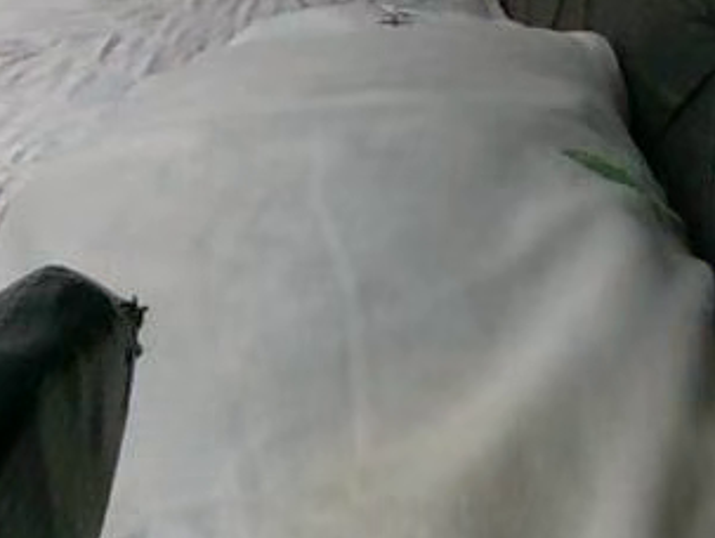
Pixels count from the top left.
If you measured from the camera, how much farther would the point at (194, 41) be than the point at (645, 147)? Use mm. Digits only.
493

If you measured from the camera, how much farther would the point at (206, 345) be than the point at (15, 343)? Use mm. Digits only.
174

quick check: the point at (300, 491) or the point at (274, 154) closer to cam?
point at (300, 491)

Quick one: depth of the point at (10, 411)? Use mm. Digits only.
70

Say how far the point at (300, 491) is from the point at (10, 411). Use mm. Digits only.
133

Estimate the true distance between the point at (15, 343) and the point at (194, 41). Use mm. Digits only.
997

